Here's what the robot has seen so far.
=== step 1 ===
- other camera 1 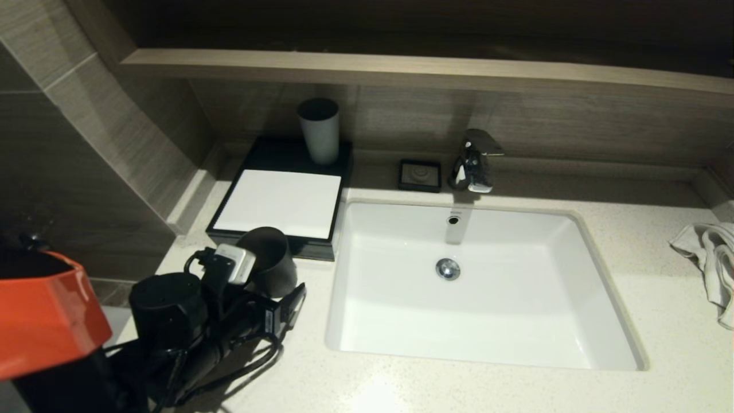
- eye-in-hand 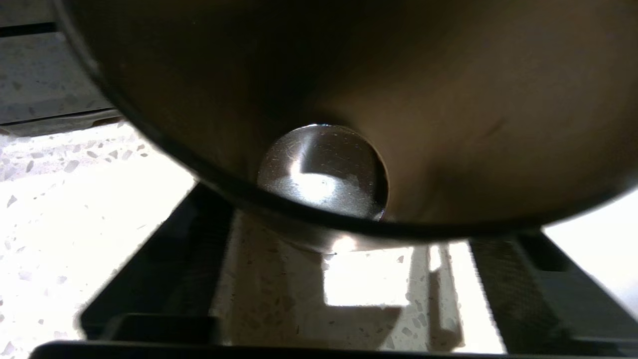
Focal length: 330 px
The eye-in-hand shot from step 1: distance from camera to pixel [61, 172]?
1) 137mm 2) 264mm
1
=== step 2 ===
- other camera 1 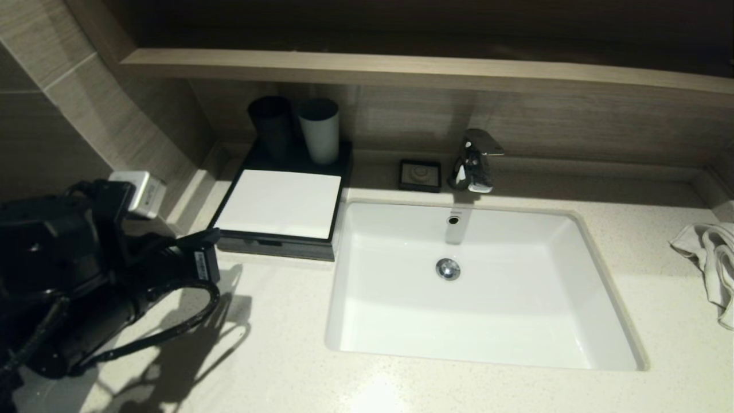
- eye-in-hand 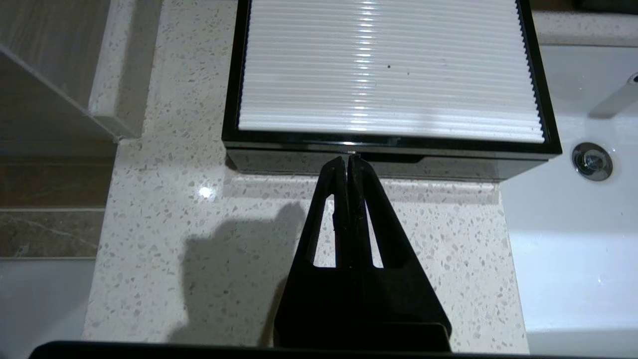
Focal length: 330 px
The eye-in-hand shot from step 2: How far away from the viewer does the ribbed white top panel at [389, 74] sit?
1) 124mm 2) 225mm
2
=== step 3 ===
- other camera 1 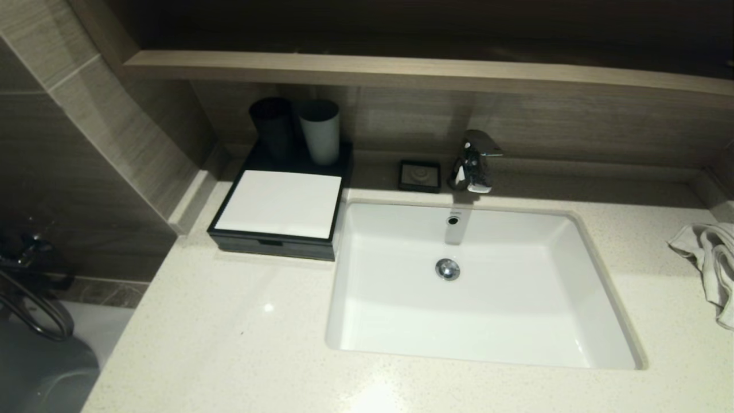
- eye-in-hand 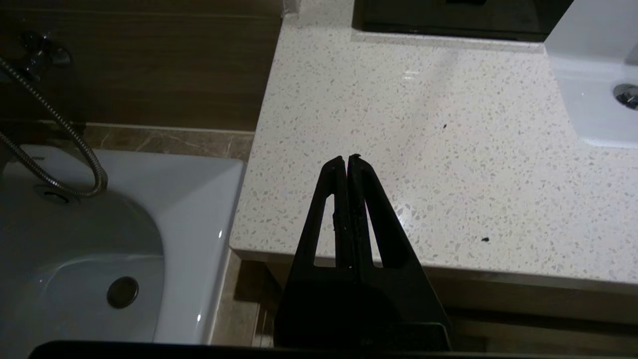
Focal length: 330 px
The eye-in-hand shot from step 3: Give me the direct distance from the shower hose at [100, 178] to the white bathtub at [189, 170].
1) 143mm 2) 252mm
1
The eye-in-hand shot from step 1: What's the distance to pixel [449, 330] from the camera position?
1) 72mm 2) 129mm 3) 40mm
2
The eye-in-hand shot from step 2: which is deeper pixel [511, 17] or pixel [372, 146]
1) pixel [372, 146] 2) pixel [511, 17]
2
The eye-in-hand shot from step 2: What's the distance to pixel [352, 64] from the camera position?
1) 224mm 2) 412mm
1
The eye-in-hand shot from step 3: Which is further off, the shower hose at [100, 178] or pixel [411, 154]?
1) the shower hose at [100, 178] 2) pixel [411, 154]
1
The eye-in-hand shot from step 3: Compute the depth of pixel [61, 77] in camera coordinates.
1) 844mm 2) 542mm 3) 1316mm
2
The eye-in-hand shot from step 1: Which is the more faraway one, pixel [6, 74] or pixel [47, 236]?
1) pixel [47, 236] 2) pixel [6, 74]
1
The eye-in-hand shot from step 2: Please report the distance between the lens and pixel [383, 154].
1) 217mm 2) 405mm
1
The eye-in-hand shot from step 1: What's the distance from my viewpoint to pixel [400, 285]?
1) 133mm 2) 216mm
1
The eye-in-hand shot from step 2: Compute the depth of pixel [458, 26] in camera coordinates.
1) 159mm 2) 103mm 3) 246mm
3
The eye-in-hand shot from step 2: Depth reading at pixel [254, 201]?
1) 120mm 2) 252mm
2
